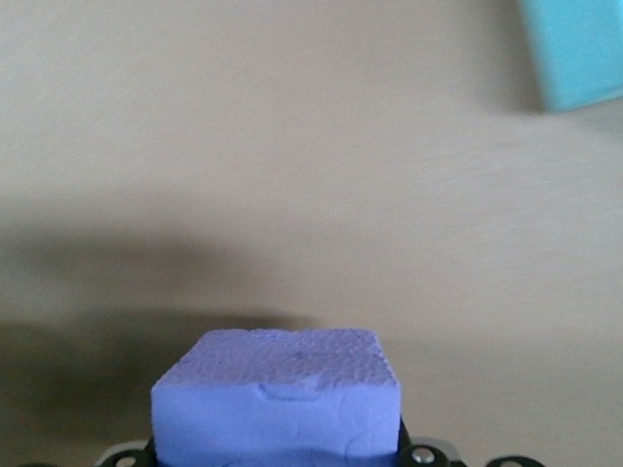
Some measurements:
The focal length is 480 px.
1. Estimate the distance between the camera and pixel x=456, y=52. Give it in centimetres.
21.9
2. Estimate the distance between the camera and the purple block at x=277, y=424. Give it in centimetres.
10.7
3. how far away is pixel x=541, y=381 from the camera in this shot
Give it in centimetres.
22.1
4. How far is pixel x=366, y=69 from where the picture was taken, in centimetres?
22.0
5. In the actual world, pixel x=418, y=243 is how far from the purple block at x=277, y=424, in centimetres?
13.3
6. Work out how far pixel x=418, y=243 is from the camera's viewpoint. Give it in centimetres.
22.1
7. What's the depth to pixel x=294, y=24, in centimetres?
22.0
8. What is the distance between the camera and pixel x=157, y=161, in centimetres?
22.1
